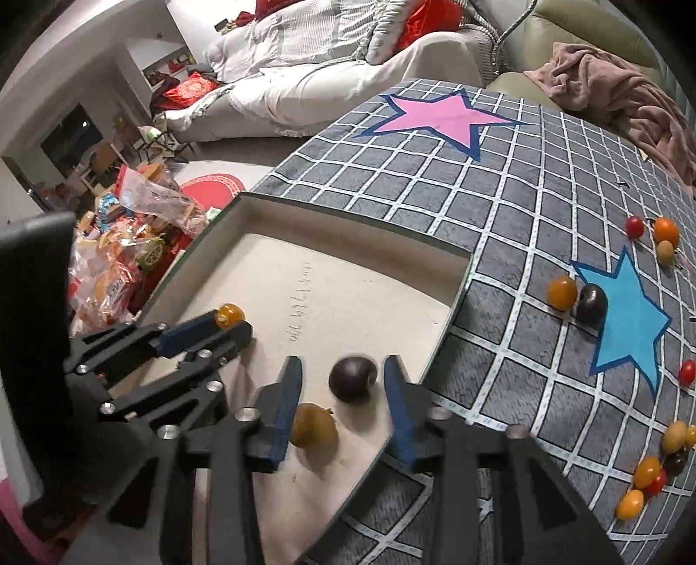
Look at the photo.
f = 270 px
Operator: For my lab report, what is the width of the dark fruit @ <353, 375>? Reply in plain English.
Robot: roughly 2.2cm
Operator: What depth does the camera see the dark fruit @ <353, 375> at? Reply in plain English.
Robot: That's 12.9cm.
